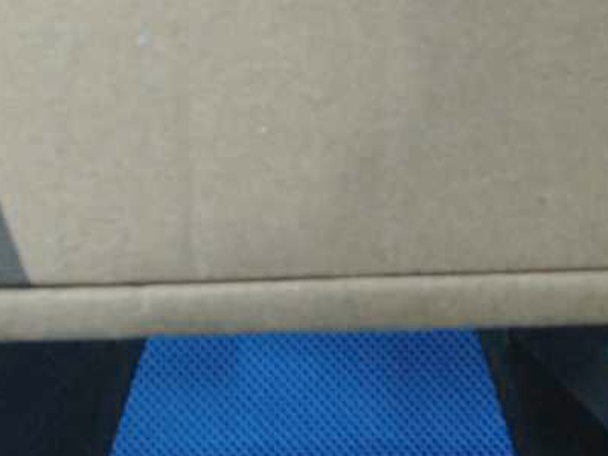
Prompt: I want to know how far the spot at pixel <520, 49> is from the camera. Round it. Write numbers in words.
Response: Eight centimetres

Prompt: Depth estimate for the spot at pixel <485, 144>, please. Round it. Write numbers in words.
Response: Eight centimetres

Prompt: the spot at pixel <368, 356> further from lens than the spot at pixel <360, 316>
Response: Yes

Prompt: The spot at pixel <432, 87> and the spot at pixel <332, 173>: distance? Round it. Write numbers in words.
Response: One centimetre

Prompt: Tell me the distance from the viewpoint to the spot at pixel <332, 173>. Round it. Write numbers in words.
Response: Nine centimetres

